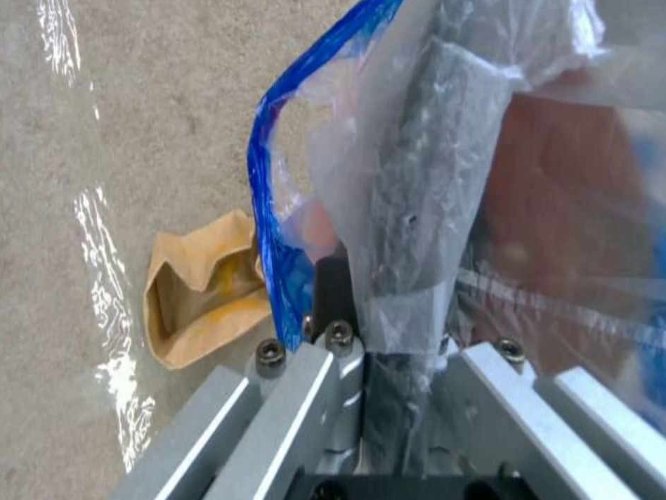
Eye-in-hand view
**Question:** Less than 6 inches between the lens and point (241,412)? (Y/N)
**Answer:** Y.

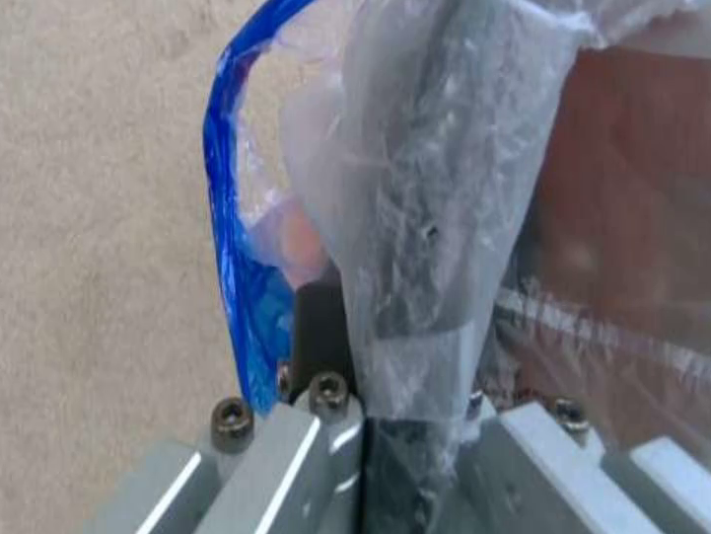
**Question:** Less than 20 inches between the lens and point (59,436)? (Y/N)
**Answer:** Y.

